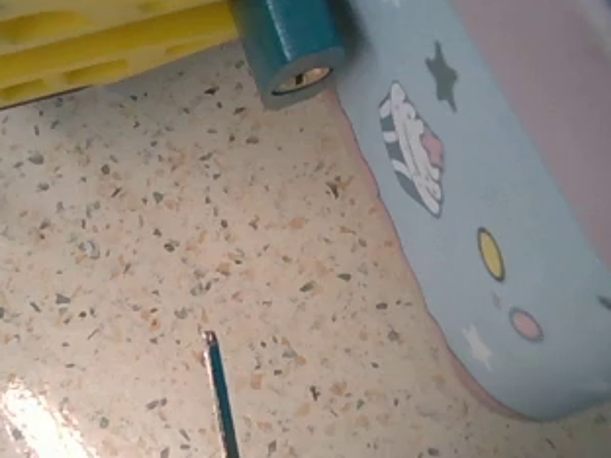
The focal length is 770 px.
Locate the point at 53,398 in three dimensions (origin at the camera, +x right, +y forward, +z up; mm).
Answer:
(-58, 172, -39)

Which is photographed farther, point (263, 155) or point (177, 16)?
point (263, 155)

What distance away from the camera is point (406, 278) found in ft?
0.521

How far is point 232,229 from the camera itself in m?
0.171

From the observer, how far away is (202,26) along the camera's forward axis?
101mm

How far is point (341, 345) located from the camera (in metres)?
0.159

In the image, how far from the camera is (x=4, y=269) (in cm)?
18.5

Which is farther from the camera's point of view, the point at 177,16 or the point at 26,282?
the point at 26,282

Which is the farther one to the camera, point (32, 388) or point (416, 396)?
point (32, 388)

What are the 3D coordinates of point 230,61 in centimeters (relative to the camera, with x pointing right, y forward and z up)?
(-1.8, 18.2, 3.9)

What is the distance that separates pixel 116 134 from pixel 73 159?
0.013m

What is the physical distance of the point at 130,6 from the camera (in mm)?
82

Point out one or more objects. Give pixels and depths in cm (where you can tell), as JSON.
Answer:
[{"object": "thin key", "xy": [232, 443]}, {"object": "small teal padlock", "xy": [292, 32], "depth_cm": 9.1}]

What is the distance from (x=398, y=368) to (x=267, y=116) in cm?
6.4

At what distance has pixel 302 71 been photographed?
99 mm

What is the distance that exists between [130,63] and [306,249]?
0.065 metres

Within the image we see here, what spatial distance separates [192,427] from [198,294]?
0.096 feet

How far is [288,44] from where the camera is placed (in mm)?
91
